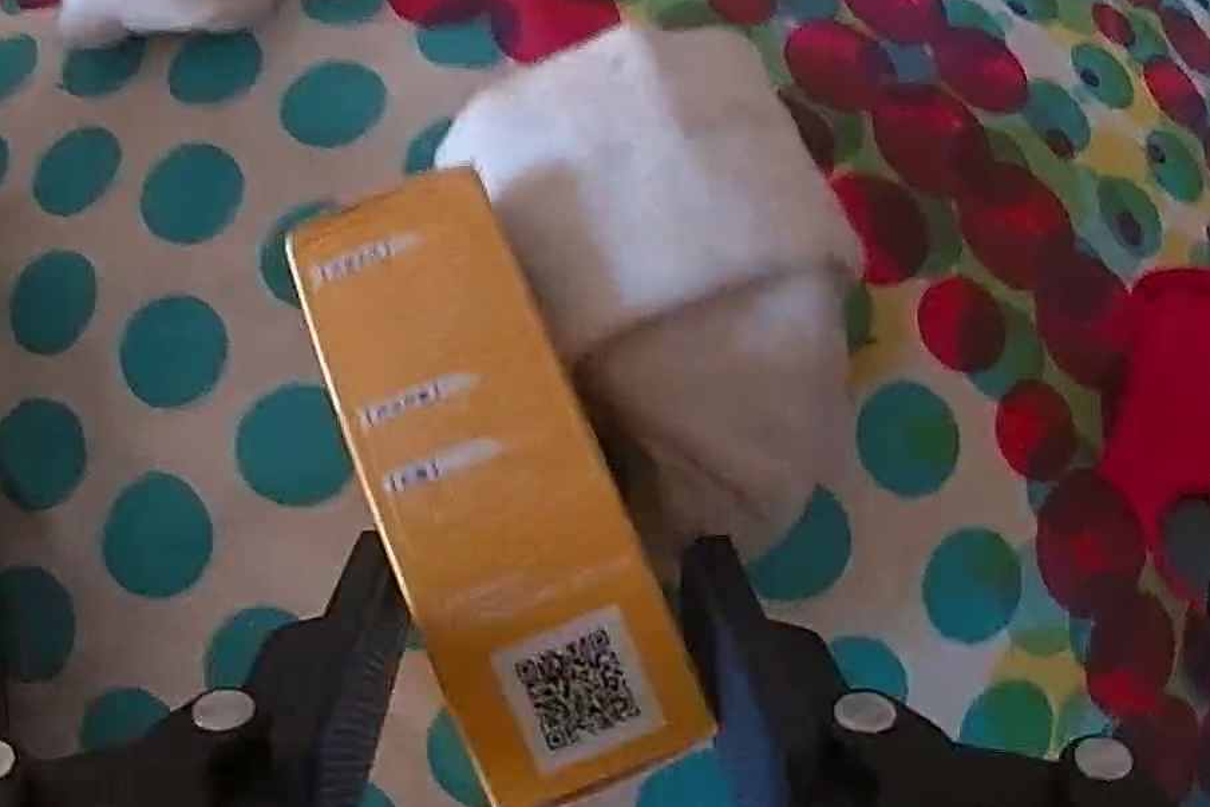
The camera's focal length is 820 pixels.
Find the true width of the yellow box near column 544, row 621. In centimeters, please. 2.9 cm.
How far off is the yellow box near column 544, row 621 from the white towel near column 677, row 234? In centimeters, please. 5.7 cm.
